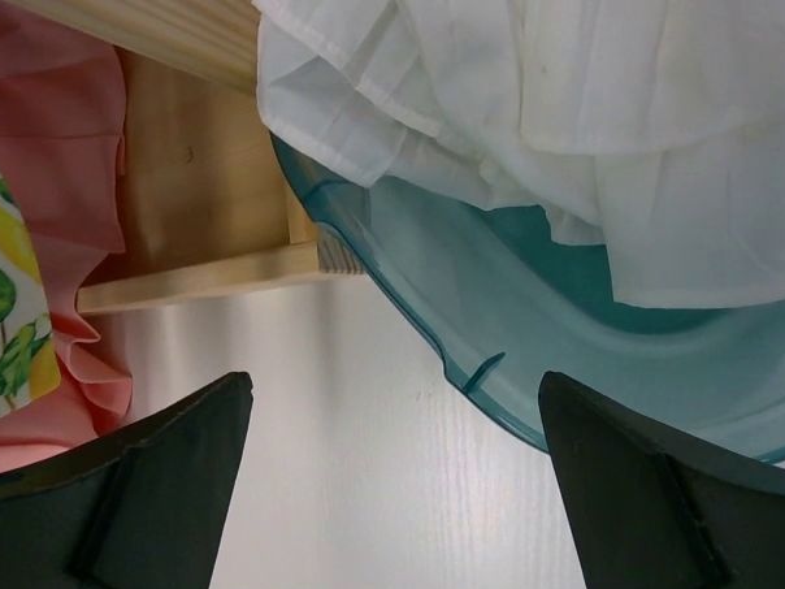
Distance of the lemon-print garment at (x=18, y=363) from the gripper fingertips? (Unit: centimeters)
around 12 cm
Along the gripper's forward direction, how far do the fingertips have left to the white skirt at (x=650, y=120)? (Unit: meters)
around 0.09 m
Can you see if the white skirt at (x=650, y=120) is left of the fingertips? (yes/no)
no
